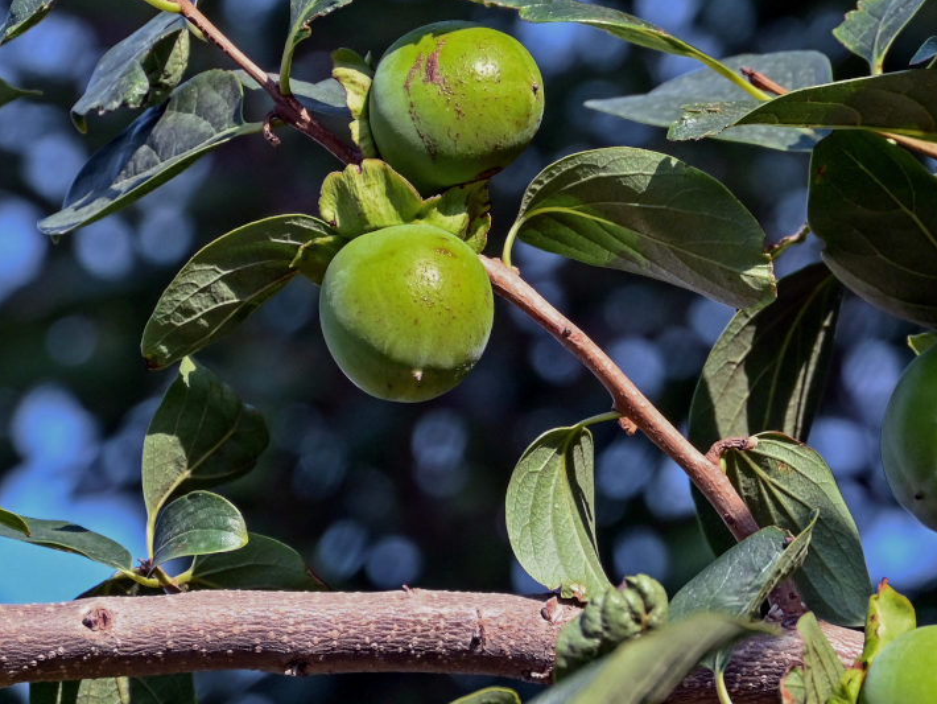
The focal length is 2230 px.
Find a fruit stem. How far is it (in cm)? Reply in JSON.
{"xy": [640, 414], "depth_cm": 56.1}
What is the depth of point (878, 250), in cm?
60.6
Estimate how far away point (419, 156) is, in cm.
57.7
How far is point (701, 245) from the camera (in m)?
0.584
